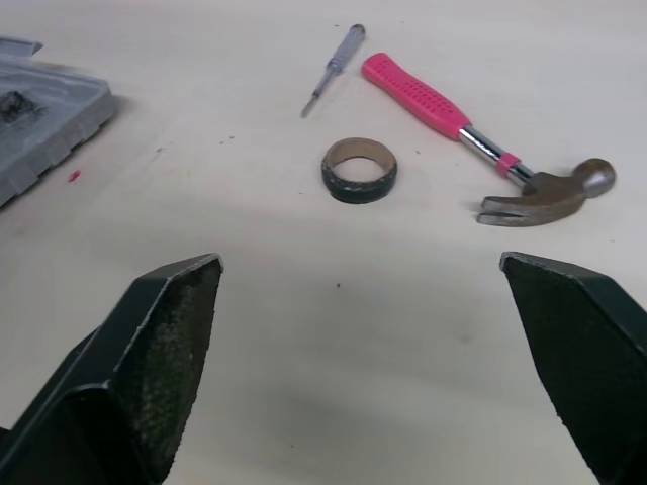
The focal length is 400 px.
Query: Which of the two, pixel <205, 259> or pixel <132, 171>, is further from the camera?
Result: Pixel <132, 171> lies farther out.
Query: Tell me how far into the scene pixel <413, 173> sits, measured from the camera. No need to be exact.
Result: Roughly 22 cm from the viewpoint.
Query: How much distance separates the camera from pixel <83, 123>? No need to be exact.
Result: It's roughly 24 cm from the lens.
